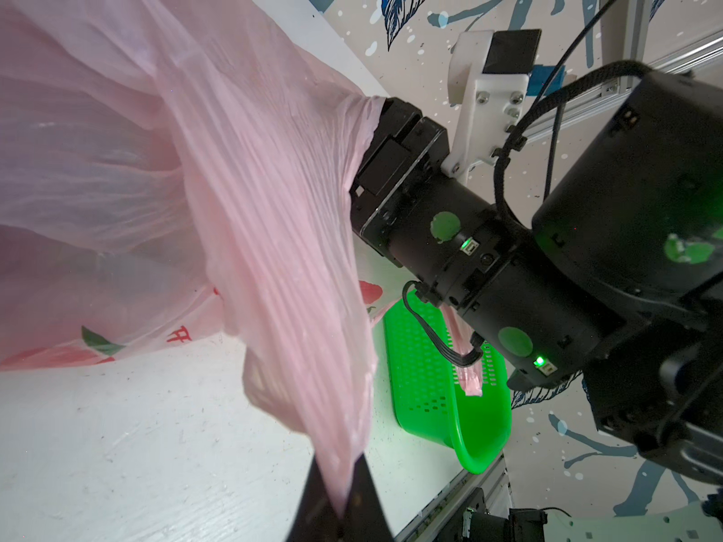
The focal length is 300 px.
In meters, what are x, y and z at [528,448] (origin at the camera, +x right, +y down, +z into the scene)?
(0.384, 0.385, 0.753)

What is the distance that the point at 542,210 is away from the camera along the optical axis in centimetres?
14.3

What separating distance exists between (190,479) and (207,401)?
0.046 metres

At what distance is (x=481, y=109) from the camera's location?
187 mm

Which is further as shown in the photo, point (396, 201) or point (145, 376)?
point (145, 376)

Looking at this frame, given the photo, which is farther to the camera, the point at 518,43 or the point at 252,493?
the point at 252,493

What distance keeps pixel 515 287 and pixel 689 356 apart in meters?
0.059

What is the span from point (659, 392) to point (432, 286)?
0.096m

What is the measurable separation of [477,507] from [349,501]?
646 millimetres

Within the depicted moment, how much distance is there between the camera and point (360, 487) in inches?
2.73

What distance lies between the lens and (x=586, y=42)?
639 millimetres

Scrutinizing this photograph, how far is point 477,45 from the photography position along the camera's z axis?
184mm

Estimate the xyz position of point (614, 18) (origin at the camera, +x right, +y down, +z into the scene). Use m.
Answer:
(0.456, -0.430, 0.584)

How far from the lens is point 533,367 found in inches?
6.11

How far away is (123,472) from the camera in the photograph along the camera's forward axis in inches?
6.75

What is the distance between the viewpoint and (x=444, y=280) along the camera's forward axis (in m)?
0.168

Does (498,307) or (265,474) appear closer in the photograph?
(498,307)
